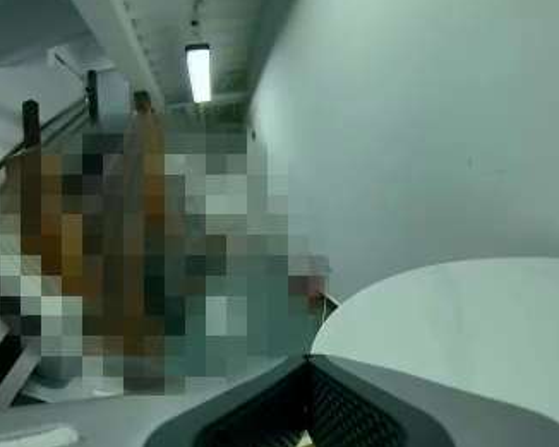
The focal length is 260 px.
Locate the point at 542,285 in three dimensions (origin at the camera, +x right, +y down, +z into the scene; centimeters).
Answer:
(43.5, 10.2, 29.8)

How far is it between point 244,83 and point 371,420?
12.363 feet

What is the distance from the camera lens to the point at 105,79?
392.5 cm

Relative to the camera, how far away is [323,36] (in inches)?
44.50

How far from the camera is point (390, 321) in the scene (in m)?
0.361

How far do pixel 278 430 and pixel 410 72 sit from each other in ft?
2.996

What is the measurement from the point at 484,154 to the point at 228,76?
10.846ft

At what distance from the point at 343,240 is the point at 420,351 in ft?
3.961

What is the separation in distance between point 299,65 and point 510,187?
1434mm

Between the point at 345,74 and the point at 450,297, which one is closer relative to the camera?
the point at 450,297

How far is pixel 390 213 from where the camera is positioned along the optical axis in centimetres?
97.8

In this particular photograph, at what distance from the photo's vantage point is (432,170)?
707mm

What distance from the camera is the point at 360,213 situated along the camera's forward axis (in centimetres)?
120.3

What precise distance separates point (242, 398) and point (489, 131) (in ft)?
2.347

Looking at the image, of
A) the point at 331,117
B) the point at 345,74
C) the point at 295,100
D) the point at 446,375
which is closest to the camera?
the point at 446,375

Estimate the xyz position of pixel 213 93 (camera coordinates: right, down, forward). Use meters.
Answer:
(-0.907, -1.738, 3.286)

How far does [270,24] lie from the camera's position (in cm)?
184.4

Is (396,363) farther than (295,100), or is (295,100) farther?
(295,100)

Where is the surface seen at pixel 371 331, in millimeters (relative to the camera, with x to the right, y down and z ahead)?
(133, 160, 348)

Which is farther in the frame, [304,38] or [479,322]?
[304,38]

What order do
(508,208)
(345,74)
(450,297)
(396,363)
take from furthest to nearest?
(345,74) → (508,208) → (450,297) → (396,363)

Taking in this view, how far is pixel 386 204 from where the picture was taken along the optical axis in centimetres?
98.9

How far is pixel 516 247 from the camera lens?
472 millimetres
